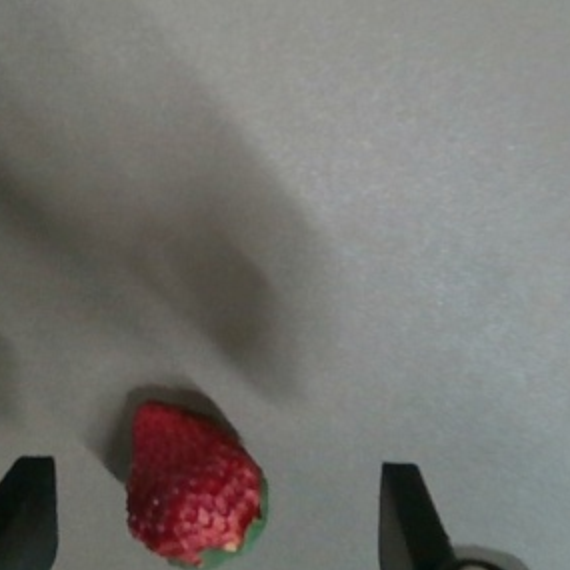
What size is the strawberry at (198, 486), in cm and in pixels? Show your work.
Real size ≈ 3.3 cm
Edges: (198, 413), (198, 567)
Size in the image = 567 - 413 = 154 px
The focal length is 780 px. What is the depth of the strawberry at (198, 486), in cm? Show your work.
Depth = focal length × real size / size in the image = 780 × 3.3 / 154 = 16.7 cm
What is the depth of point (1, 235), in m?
0.165
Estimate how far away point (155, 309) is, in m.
0.175
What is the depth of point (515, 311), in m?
0.188
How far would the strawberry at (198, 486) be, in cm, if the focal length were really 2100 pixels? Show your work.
Depth = focal length × real size / size in the image = 2100 × 3.3 / 154 = 45.0 cm
